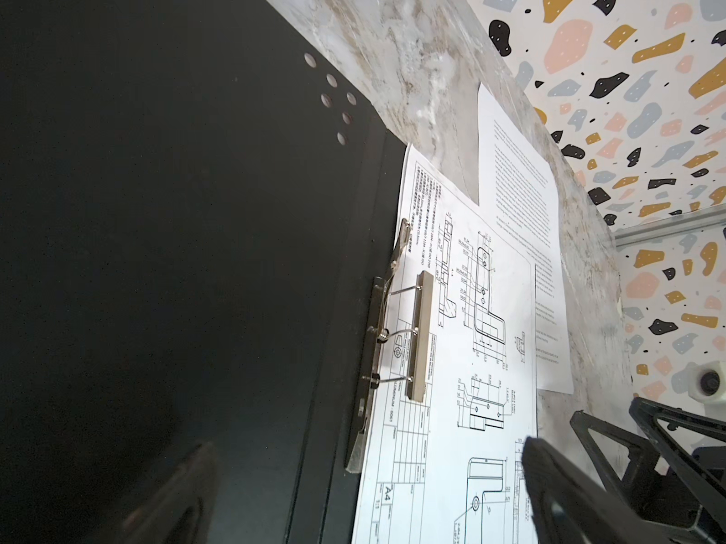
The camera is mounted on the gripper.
1. how far between the spot at (519,240) and the metal spine clip at (417,334)
[cm] Answer in a sentence.
The distance from the spot at (519,240) to the metal spine clip at (417,334) is 23.3 cm.
2. the metal spine clip at (417,334) further than 7.9 cm from cam
(yes/no)
Yes.
3. The spot at (251,243) and the spot at (239,201): distance (cm)? Answer in a sentence.
The distance of the spot at (251,243) from the spot at (239,201) is about 1.8 cm.
4. Find the distance between the spot at (448,370) and the spot at (546,104). [cm] Answer in a sentence.
The actual distance between the spot at (448,370) and the spot at (546,104) is close to 47.2 cm.
